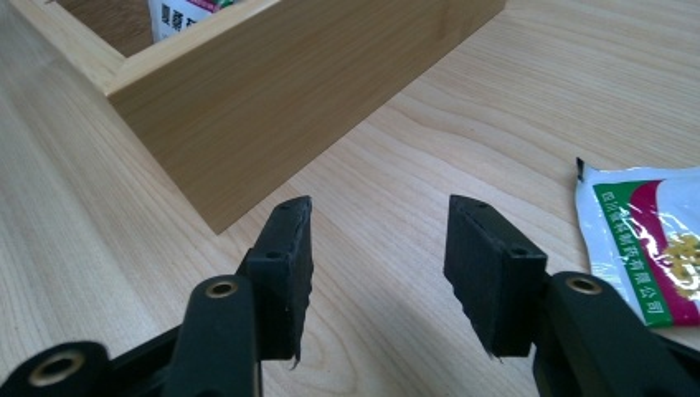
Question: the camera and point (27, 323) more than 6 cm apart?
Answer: yes

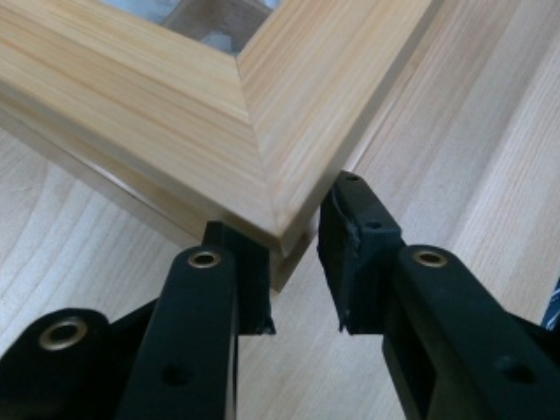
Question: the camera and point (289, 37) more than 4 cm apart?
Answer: yes

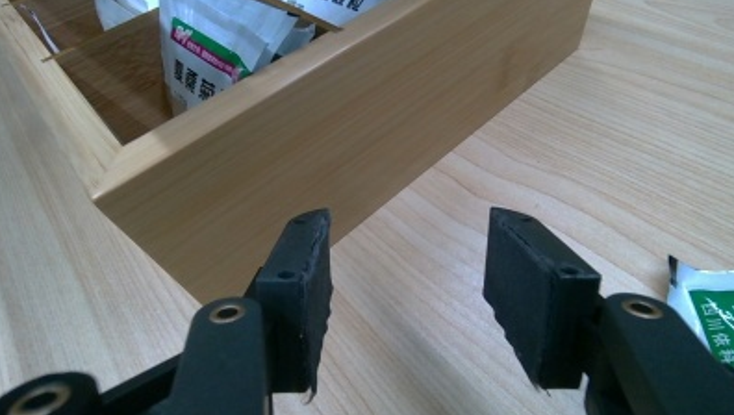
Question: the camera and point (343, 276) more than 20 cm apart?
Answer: no

